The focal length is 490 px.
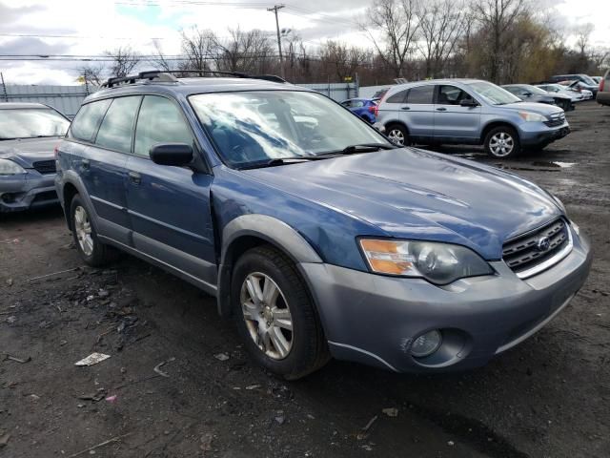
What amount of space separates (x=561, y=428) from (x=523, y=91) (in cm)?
2055

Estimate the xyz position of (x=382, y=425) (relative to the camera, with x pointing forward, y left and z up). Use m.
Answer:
(2.43, -0.39, -0.98)

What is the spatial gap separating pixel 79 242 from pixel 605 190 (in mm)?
6991

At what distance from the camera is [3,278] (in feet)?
15.8

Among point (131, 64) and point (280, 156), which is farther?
point (131, 64)

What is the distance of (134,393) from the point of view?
2.79m

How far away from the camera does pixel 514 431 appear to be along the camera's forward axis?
2316 mm

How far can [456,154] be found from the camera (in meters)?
11.8

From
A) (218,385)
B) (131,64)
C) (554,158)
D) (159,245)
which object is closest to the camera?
(218,385)

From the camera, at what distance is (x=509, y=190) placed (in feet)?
9.35

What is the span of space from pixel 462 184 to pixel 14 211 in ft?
20.8

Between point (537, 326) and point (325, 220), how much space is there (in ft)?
3.89

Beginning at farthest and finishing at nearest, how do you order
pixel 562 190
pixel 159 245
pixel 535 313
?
pixel 562 190 > pixel 159 245 > pixel 535 313

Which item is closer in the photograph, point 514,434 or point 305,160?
point 514,434

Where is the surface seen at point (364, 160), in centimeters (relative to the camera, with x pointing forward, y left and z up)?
(327, -40, 46)

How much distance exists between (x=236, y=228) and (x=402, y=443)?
140 centimetres

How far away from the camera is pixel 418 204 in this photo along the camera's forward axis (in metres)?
2.49

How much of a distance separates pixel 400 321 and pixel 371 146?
6.05 ft

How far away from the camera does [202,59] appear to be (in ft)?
127

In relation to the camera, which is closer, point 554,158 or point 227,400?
point 227,400

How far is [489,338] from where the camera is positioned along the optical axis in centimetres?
220

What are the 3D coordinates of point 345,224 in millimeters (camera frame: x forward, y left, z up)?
(2316, -193, 20)

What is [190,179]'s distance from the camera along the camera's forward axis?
315cm
